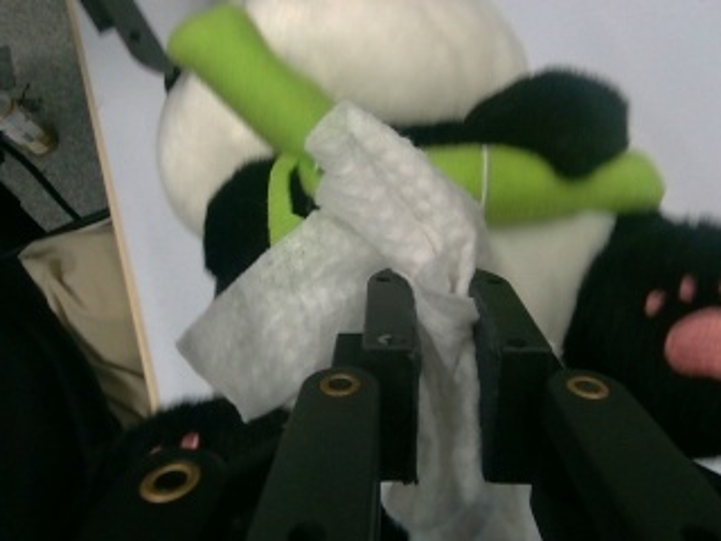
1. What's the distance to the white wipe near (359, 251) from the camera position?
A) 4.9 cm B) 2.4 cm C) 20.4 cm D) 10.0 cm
D)
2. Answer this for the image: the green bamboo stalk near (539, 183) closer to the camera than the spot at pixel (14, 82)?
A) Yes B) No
A)
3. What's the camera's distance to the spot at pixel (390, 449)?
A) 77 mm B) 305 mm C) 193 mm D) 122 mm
A)
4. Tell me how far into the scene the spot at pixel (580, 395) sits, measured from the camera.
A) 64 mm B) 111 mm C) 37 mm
A)
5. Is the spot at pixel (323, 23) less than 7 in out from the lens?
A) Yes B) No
A)
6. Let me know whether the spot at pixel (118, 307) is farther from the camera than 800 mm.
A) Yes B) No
B)
